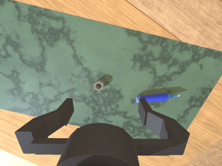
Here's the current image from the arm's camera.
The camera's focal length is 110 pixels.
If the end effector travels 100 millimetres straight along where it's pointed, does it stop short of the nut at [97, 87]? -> nope
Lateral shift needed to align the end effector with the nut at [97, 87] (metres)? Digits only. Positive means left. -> 0.022
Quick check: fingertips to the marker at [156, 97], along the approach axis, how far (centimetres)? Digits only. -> 6.7
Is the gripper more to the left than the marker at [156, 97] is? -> yep
